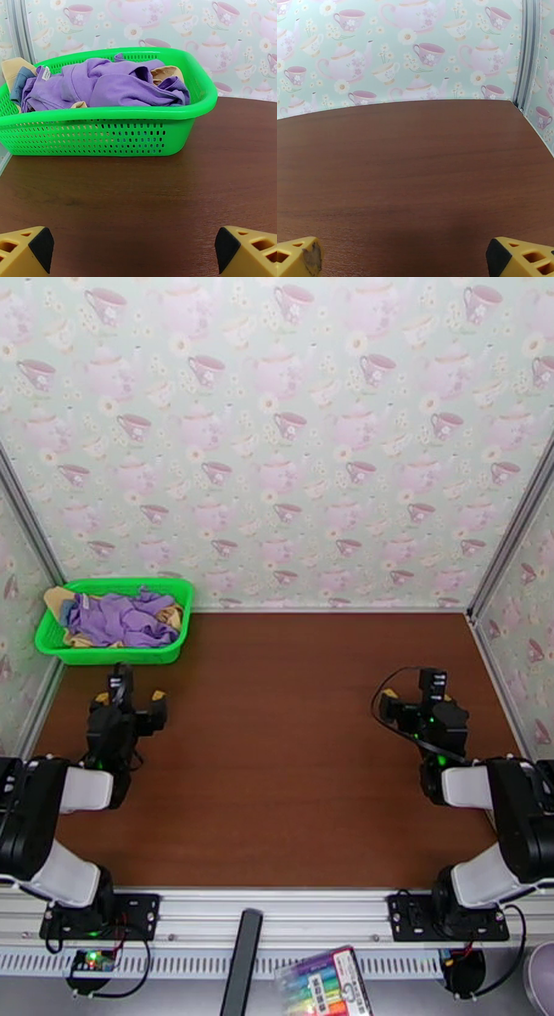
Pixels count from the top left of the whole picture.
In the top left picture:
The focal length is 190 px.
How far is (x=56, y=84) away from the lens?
0.897 feet

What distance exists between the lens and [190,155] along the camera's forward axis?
0.881ft

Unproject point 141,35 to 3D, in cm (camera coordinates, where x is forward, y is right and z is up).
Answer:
(36.5, 0.7, 21.8)

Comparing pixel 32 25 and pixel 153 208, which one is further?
pixel 32 25

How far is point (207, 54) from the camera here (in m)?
0.378

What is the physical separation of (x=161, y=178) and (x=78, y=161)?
0.123 metres

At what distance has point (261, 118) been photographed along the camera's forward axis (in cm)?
33.4

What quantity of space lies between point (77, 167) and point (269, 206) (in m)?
0.268

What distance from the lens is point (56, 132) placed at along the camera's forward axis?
222 mm

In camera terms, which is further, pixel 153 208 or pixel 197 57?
pixel 197 57

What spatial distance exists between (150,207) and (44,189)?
0.476 ft

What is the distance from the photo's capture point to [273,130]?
0.303 metres

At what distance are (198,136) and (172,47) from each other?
8.23 inches

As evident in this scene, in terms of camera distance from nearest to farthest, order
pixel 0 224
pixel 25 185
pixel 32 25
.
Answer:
1. pixel 0 224
2. pixel 25 185
3. pixel 32 25

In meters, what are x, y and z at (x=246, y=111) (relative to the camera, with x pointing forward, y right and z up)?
(0.354, 0.228, 0.059)

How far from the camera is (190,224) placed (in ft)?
0.614

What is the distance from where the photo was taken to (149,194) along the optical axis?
0.729 feet
